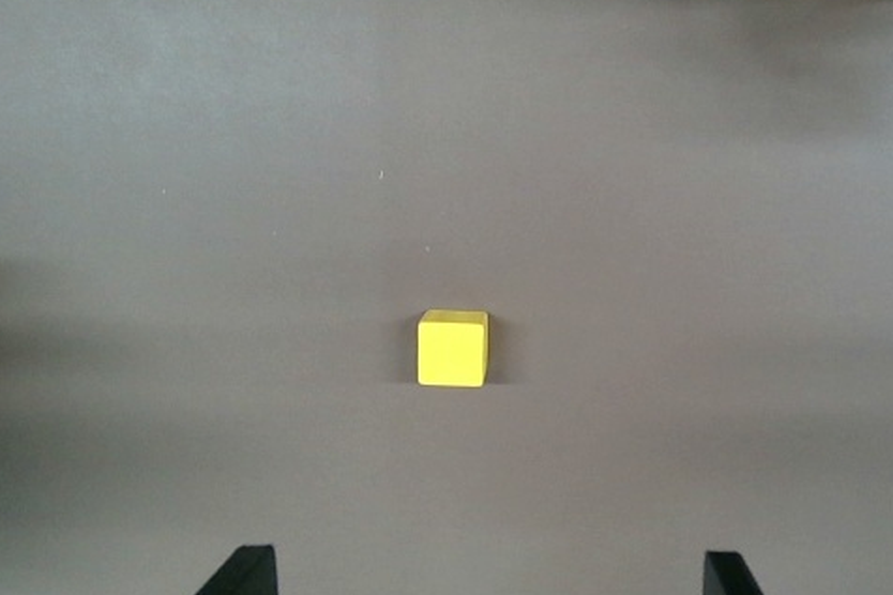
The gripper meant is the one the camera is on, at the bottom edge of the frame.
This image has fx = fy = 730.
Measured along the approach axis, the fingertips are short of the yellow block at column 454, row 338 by 38 cm.
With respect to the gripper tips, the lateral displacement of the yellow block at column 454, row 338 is 5 cm left.
